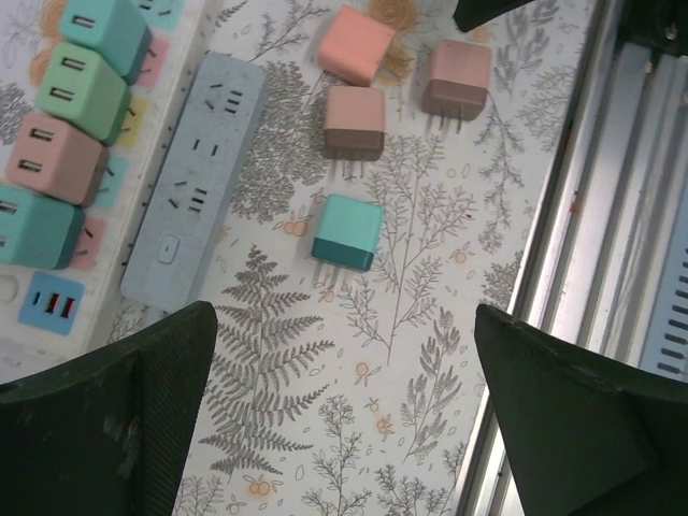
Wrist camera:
Taking the pale grey-blue power strip as the starting point, is the socket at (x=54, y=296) up or down in the frame?
Answer:
down
Consider the pale grey-blue power strip. Is the teal charger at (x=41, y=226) to its right or its left in the image?
Answer:
left
What horizontal direction, left or right, takes the pale grey-blue power strip to the socket in this picture?
Answer:
left
Which way does the pale grey-blue power strip have to go in the picture to reach the teal charger? Up or down?
Answer:
down
